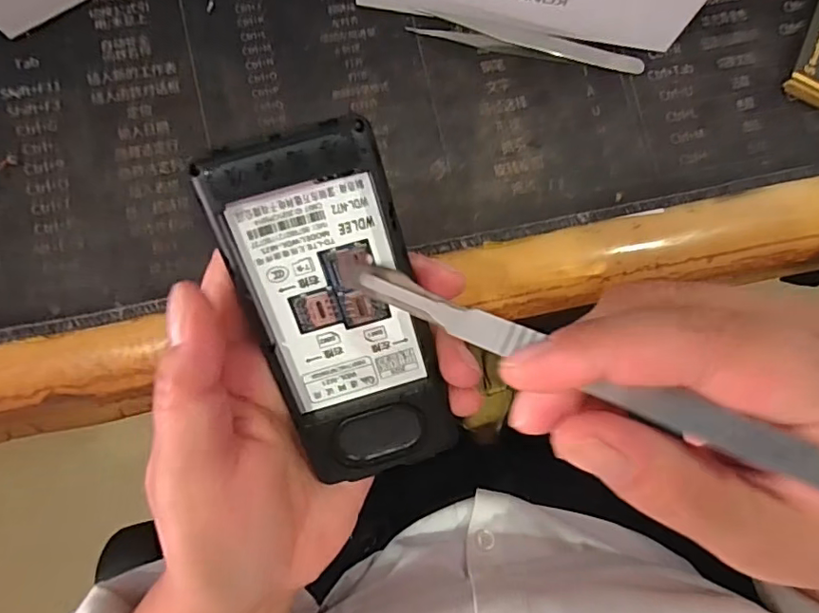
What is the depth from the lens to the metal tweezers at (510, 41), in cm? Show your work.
Edge pixels: (409, 24), (645, 68)
Real size parallel to the image plane ≈ 12.9 cm
Size in the image = sqrt((645 - 409)^2 + (68 - 24)^2) = 240 px
Focal length ≈ 550 px
Distance = focal length * real size / size in the image = 550 * 12.9 / 240 = 29.6 cm
